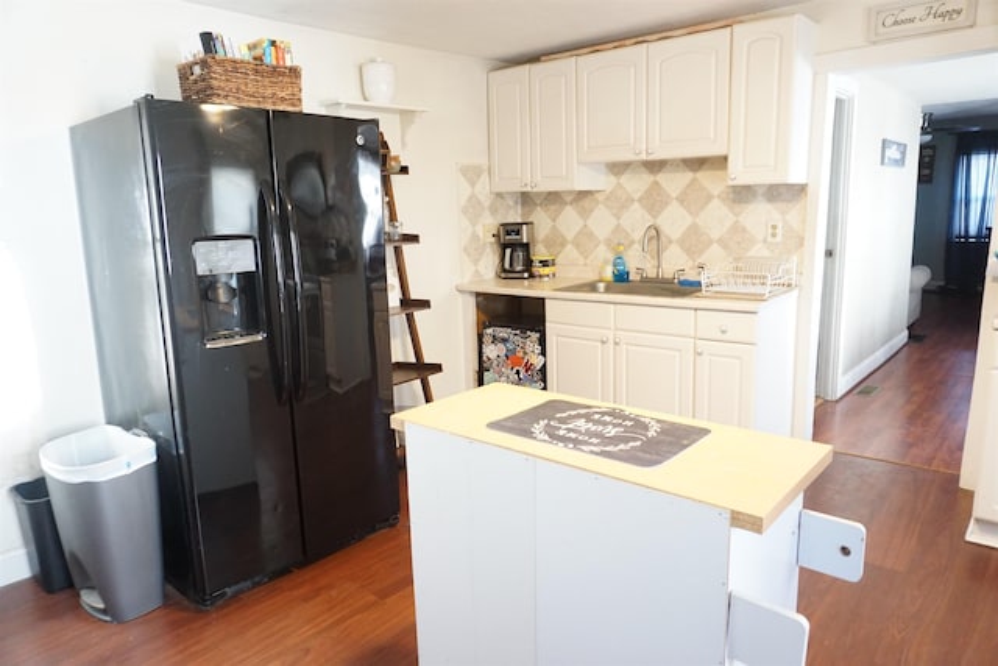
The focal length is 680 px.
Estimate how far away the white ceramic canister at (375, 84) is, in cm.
340.2
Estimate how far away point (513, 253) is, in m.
4.242
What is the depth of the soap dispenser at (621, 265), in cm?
402.0
